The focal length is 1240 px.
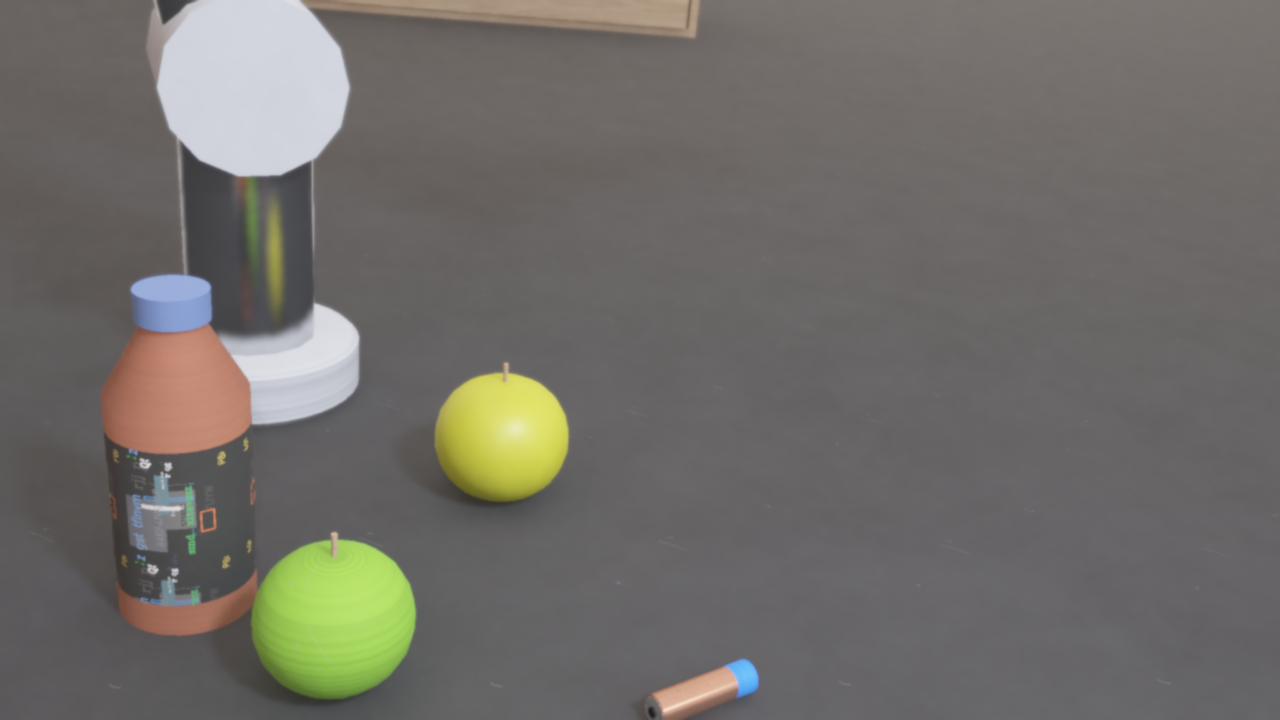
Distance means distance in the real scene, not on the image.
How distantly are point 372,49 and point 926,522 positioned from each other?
1349 millimetres

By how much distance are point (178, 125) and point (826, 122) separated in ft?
3.676

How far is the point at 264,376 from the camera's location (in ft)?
2.289

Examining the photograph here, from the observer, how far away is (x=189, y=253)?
27.66 inches

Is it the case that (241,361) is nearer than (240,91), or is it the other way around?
(240,91)

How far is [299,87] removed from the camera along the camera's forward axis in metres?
0.650

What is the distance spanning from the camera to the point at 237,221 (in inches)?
26.87

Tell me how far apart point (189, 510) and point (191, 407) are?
0.046 metres

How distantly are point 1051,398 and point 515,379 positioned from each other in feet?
1.338

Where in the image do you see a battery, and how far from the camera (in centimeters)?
(702,692), 51.1 centimeters

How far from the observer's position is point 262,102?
64.6 cm

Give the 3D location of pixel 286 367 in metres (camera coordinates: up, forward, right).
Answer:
(-0.004, 0.706, -0.201)

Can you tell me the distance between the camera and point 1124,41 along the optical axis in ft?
8.854

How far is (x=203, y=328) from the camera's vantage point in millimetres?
505

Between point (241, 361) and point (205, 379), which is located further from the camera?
point (241, 361)

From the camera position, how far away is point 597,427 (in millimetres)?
751

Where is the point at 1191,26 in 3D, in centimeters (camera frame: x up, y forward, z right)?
(83.4, 309.9, 137.9)

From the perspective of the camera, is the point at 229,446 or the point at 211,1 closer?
the point at 229,446
